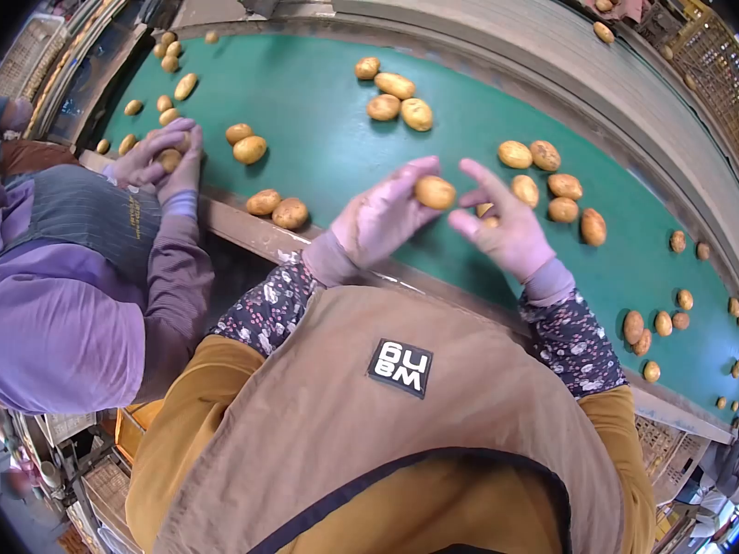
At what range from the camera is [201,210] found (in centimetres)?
39.7

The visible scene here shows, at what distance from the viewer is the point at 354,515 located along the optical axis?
10.0 cm

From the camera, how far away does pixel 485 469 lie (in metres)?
0.127

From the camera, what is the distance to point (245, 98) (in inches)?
16.44

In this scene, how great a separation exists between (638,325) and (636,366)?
0.370 feet

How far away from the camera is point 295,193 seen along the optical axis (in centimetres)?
42.8

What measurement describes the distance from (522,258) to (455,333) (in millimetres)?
107

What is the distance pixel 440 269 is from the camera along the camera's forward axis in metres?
0.404

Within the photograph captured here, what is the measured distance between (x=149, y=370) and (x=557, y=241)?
0.567 m

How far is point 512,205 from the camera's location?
0.859ft

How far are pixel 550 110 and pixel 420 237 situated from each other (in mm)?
343

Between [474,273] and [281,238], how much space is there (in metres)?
0.279

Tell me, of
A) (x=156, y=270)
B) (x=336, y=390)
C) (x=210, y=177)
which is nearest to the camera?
(x=336, y=390)

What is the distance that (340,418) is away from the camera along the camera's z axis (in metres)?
0.142

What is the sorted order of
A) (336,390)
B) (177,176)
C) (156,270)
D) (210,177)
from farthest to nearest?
1. (210,177)
2. (177,176)
3. (156,270)
4. (336,390)

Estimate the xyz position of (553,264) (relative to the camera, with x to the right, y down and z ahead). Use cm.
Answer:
(19.2, -1.4, 25.6)

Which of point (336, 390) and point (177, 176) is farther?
point (177, 176)

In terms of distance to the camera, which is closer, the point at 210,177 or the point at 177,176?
the point at 177,176

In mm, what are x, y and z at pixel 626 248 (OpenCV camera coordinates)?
(465, -56, 359)

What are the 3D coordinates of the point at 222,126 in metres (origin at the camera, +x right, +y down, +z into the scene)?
(-0.274, -0.281, 0.427)

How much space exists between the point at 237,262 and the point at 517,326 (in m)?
0.486

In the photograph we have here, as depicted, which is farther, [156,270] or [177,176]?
[177,176]

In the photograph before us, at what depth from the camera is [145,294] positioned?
0.920 feet
